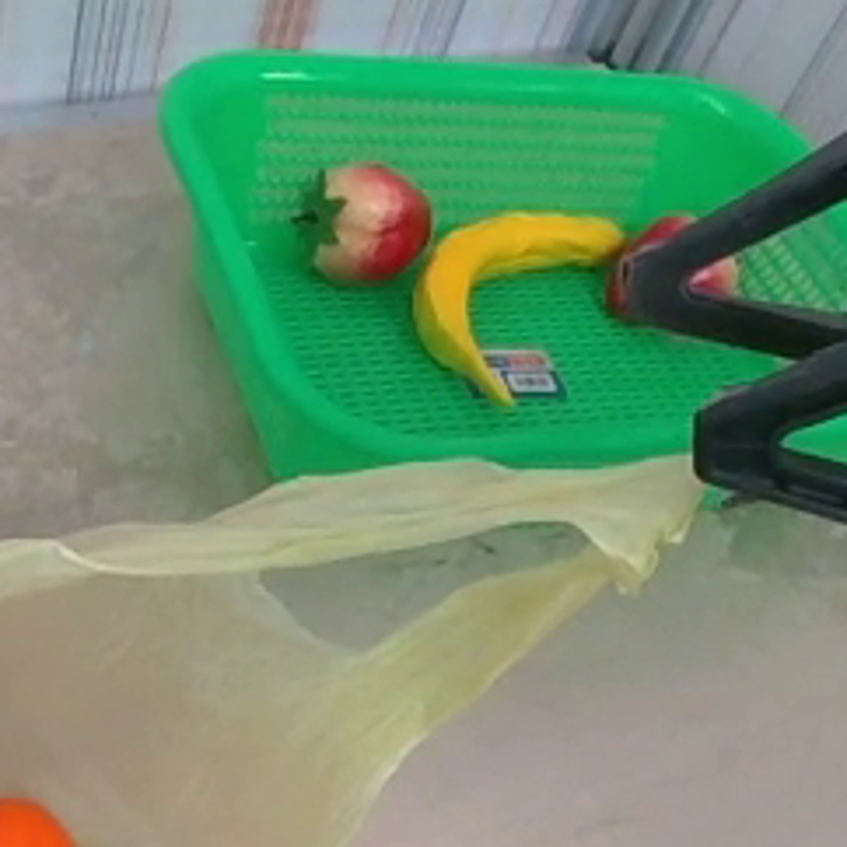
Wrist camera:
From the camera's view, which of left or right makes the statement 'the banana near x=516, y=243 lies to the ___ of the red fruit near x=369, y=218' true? Right.
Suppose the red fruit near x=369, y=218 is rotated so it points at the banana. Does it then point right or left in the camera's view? Right.
